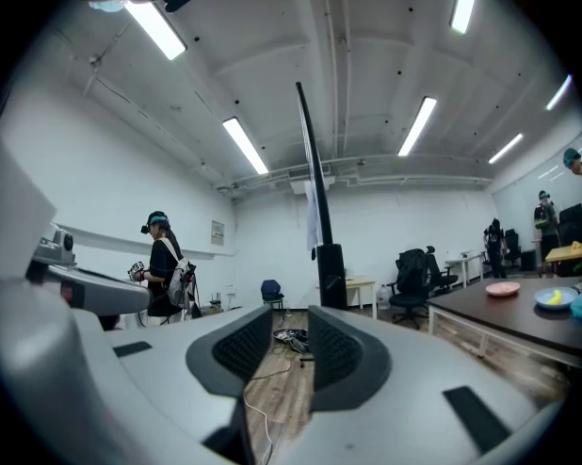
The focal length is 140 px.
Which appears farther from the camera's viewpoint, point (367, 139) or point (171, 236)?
point (367, 139)

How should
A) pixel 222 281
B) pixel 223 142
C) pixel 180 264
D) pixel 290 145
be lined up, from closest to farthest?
pixel 180 264 < pixel 223 142 < pixel 290 145 < pixel 222 281

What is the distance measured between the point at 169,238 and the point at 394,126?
13.130ft

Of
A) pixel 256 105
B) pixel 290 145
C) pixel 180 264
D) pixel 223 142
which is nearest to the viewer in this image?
pixel 180 264

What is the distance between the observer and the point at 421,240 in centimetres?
254.6

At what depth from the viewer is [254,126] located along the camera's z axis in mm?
2066

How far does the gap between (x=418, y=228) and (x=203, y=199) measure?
15.882 feet

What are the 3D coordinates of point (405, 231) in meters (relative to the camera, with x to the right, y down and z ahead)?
(2.568, -0.041, 2.686)

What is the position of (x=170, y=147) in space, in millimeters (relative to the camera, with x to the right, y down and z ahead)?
(-2045, -1467, 1779)

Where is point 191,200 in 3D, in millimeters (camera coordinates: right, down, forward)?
(-1944, -625, 2419)

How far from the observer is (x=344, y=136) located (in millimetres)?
2252

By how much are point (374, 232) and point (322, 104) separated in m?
2.629

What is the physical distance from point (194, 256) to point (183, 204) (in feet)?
3.307

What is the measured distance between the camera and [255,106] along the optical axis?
67.73 inches

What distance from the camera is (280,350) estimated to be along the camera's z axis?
57.70 inches

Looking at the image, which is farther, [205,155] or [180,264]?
[205,155]

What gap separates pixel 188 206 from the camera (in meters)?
2.346

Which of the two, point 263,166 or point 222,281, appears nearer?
point 263,166

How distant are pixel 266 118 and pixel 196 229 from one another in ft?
7.821

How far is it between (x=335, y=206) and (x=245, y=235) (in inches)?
93.78

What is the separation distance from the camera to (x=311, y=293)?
301.8 cm

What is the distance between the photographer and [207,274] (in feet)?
8.820

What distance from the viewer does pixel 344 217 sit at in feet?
10.103
